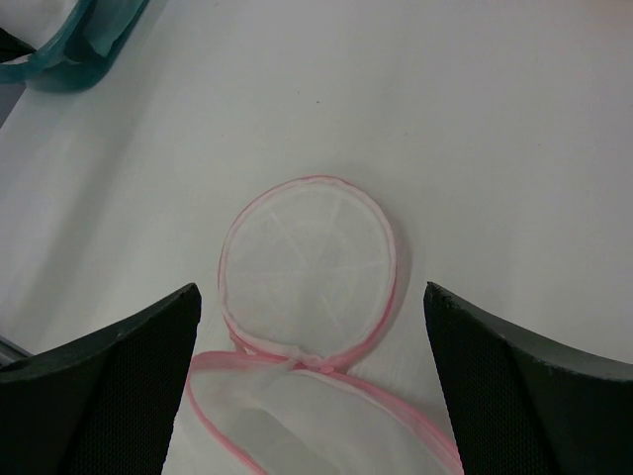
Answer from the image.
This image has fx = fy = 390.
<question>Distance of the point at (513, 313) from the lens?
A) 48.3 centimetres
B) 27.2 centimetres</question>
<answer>B) 27.2 centimetres</answer>
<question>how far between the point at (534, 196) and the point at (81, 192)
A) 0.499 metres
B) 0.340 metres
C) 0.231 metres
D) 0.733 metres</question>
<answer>A) 0.499 metres</answer>
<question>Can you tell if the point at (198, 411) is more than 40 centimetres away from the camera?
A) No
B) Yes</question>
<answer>A) No</answer>
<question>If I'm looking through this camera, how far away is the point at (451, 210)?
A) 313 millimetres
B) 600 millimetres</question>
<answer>A) 313 millimetres</answer>
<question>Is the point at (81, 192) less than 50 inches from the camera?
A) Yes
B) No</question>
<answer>A) Yes</answer>
